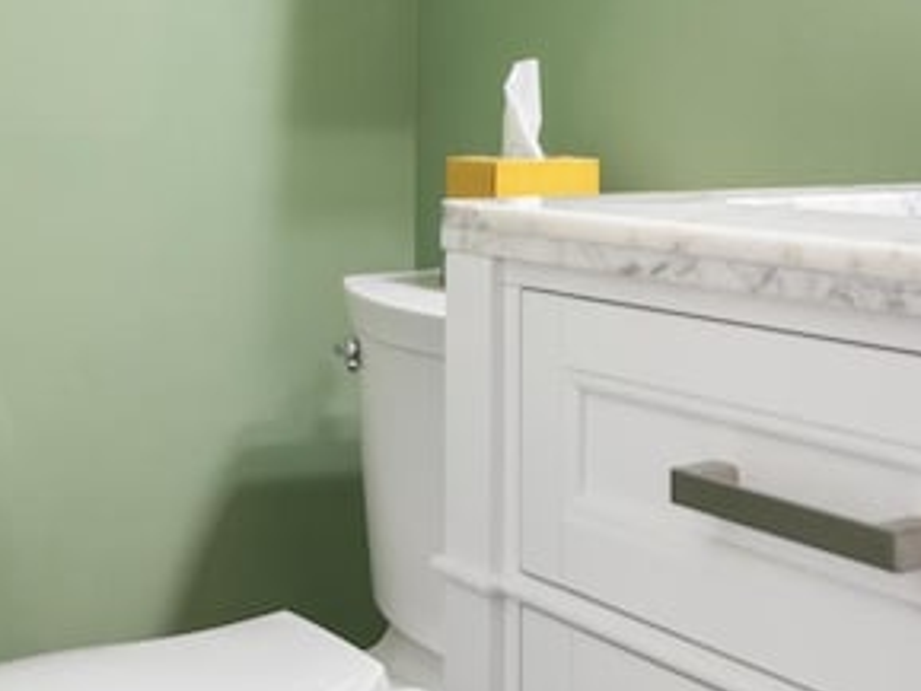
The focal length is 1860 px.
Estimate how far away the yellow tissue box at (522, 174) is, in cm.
184.4
